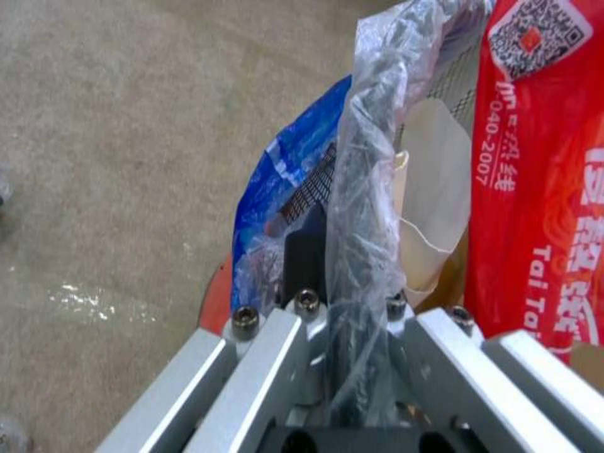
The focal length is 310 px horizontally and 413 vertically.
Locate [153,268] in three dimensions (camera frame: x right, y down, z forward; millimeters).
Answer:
(-224, 51, 459)

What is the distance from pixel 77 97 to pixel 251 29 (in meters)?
0.454

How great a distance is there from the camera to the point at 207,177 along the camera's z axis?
1.859 ft

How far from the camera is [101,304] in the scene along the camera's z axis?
1.360 feet

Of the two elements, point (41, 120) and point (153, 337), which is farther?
point (41, 120)

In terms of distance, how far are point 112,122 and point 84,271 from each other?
233 millimetres

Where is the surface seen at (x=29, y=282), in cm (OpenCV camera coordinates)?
(-36.0, 5.8, 39.8)

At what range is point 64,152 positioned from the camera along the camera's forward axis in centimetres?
49.7

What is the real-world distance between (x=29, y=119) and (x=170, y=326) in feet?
1.203

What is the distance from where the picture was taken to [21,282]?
1.295ft

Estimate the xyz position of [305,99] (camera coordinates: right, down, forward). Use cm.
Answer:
(1.0, -23.7, 76.9)

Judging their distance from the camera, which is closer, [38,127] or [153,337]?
[153,337]

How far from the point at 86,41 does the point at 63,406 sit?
21.45 inches

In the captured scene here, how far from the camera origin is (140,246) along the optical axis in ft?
1.536

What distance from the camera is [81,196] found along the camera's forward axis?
47.3cm

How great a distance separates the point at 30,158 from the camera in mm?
473

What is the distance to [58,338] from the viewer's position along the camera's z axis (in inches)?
14.98

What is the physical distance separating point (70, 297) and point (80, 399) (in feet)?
0.346

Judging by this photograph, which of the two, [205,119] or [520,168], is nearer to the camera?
[520,168]

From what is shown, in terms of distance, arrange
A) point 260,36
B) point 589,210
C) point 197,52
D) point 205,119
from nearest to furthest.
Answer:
point 589,210 < point 205,119 < point 197,52 < point 260,36

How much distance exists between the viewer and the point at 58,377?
14.31 inches

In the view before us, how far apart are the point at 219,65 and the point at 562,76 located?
744 mm

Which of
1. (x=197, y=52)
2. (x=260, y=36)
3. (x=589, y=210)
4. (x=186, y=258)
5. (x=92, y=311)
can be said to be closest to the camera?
(x=589, y=210)
